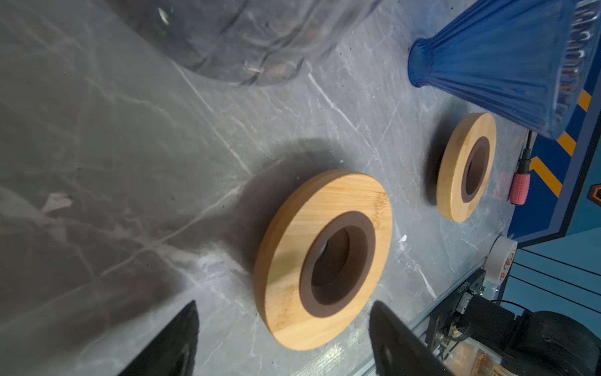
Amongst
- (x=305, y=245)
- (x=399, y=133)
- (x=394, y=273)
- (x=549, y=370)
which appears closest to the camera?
(x=305, y=245)

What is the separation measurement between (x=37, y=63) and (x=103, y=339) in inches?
3.80

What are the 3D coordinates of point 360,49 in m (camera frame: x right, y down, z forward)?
(0.036, -0.079, 0.138)

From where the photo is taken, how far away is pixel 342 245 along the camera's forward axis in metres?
0.15

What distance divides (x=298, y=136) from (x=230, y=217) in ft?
0.18

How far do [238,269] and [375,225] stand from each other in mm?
89

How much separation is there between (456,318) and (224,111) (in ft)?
1.49

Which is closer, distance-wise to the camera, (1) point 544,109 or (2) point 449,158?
(1) point 544,109

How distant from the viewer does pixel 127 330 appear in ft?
0.30

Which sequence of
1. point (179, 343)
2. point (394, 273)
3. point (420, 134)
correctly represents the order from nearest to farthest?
point (179, 343)
point (420, 134)
point (394, 273)

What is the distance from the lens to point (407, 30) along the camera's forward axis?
162 millimetres

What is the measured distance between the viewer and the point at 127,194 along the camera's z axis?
0.08 metres

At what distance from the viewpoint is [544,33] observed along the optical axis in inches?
3.89

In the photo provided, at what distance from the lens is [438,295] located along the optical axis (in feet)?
1.11

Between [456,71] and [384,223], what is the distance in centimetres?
9.8

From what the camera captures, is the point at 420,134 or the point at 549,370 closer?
the point at 420,134

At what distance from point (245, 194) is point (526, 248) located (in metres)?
0.74

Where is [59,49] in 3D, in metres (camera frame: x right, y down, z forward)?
(-0.073, -0.039, 0.063)

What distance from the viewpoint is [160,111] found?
0.08m

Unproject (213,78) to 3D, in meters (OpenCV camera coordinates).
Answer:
(-0.036, -0.042, 0.091)

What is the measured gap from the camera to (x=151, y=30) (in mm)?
75

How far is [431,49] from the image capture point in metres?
0.16
